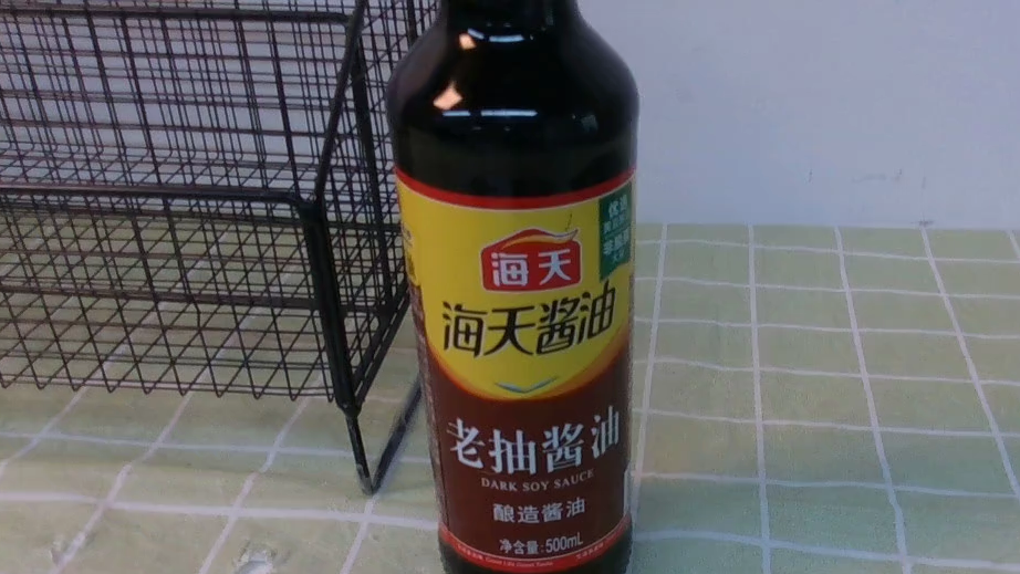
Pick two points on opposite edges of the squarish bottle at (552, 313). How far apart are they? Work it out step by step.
True size: about 5.6 cm
Opposite edges: (413, 313), (632, 313)
Size in the image = 632 - 413 = 219 px
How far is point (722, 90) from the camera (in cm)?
53.7
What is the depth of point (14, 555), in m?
0.364
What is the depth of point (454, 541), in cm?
30.7
